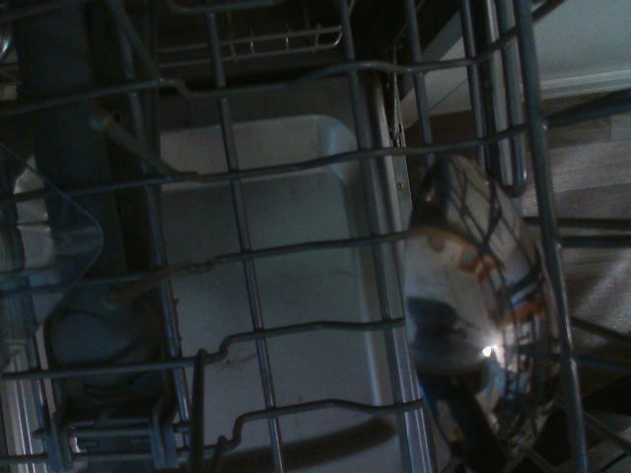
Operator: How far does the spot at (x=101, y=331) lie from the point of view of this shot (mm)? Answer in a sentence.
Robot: Seen from the camera, the spot at (x=101, y=331) lies at a depth of 230 millimetres.
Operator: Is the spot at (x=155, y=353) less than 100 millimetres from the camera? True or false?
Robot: False
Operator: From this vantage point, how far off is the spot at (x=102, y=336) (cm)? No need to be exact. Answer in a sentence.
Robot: The spot at (x=102, y=336) has a depth from the camera of 23 centimetres.
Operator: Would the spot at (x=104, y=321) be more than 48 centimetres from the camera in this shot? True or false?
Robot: False
